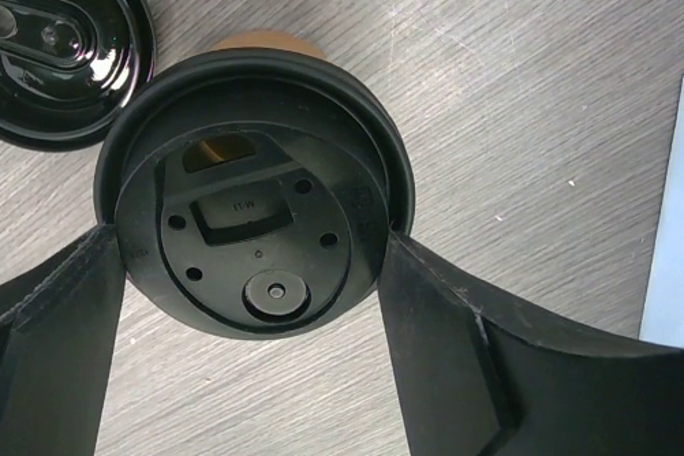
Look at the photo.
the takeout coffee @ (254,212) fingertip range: 1.3cm.
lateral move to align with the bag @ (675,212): Right: 19.1cm.
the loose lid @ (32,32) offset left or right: Left: 8.9cm.
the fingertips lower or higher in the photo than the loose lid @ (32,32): Lower.
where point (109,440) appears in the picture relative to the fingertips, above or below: Below.
